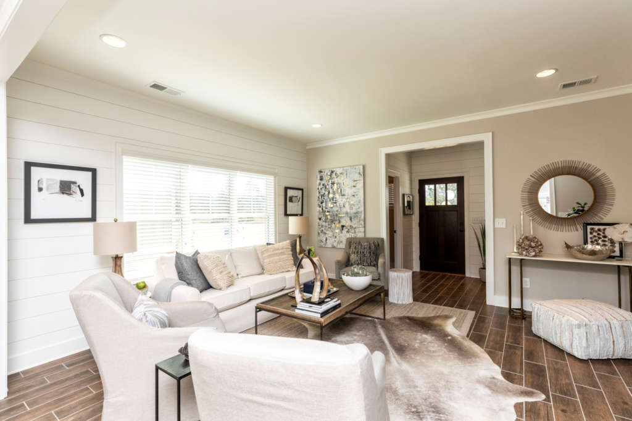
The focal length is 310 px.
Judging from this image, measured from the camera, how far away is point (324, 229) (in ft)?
18.6

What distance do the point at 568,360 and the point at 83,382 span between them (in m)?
3.96

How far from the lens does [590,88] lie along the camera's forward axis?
3408 millimetres

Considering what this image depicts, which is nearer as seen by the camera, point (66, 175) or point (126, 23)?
point (126, 23)

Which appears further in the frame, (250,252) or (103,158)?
(250,252)

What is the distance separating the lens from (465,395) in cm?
210

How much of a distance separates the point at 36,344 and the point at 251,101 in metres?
3.15

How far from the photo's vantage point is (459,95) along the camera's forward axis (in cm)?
357

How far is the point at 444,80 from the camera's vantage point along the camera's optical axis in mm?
3141

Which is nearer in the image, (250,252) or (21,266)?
(21,266)

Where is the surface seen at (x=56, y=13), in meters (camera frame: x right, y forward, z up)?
(-1.33, 1.57, 1.01)

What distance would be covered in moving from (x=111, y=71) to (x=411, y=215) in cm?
565

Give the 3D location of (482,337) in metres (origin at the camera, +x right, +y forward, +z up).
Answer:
(1.67, 3.08, -1.28)

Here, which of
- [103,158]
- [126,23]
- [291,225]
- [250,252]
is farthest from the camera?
[291,225]

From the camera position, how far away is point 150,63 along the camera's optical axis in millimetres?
2734

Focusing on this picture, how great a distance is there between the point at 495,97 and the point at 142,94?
4.05m

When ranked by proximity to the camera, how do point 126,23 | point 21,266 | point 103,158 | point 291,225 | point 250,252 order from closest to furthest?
point 126,23, point 21,266, point 103,158, point 250,252, point 291,225

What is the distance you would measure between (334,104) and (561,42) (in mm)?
2199

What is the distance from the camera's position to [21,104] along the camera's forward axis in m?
2.63

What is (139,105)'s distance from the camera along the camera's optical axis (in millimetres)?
3424

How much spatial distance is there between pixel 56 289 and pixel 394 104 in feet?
13.2

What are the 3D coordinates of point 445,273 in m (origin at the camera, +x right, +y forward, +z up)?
(2.65, 6.27, -1.28)

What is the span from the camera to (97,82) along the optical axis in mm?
3084
